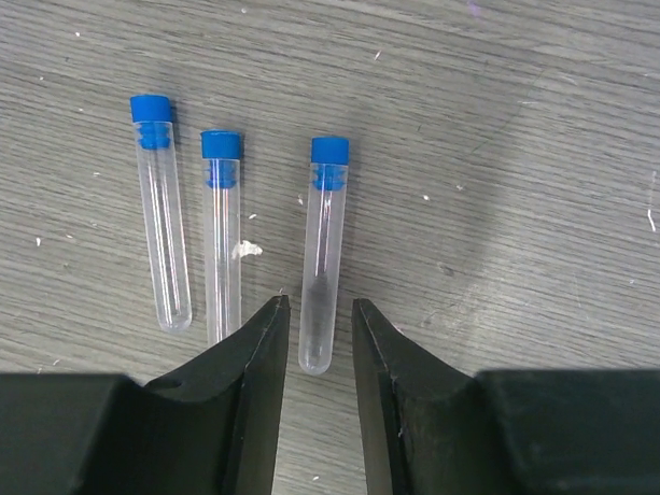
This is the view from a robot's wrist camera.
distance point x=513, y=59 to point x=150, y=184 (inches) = 5.3
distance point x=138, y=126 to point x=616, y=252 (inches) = 6.7
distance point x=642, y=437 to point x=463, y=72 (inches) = 5.3
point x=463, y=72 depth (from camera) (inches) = 5.6
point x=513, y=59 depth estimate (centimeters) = 14.2
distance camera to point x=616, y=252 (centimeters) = 14.8
